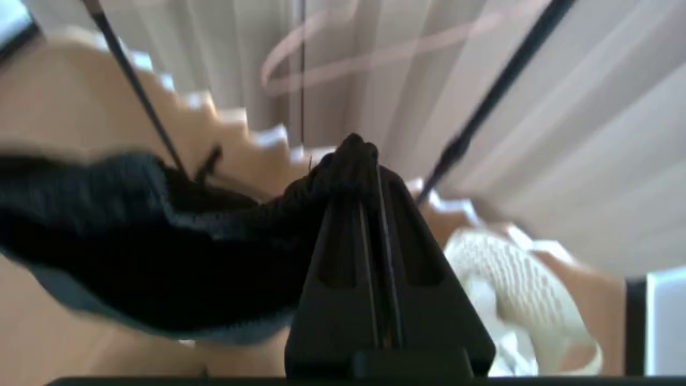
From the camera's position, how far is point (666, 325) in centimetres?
117.4

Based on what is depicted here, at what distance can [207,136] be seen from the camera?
1.475 m

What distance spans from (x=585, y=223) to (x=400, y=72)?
0.828 meters

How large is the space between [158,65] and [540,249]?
1.788m

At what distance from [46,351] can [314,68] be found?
1213mm

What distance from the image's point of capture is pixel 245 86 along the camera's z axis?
122.8cm

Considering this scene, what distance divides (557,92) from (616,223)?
1.946 feet

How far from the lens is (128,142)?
4.658ft

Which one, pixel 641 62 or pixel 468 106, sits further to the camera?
pixel 468 106

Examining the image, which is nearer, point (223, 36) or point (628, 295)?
point (223, 36)

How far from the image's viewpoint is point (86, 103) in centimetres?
148.3

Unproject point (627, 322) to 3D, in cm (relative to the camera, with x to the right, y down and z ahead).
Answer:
(108.9, 49.6, 131.8)

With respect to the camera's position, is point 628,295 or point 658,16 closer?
point 658,16

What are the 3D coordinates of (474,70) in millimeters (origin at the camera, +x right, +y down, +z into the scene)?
(331, -307, 872)

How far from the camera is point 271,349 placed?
114.2cm

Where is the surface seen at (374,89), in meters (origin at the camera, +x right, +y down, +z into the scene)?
(0.097, -0.308, 1.042)

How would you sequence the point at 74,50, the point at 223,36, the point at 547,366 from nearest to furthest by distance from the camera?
the point at 547,366 < the point at 223,36 < the point at 74,50

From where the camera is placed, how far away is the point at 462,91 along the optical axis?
37.04 inches

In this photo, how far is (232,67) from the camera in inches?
48.31

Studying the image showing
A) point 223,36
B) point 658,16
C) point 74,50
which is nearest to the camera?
point 658,16

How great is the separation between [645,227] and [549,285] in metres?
0.372

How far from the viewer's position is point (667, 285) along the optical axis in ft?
4.027

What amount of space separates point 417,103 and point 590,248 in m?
0.890
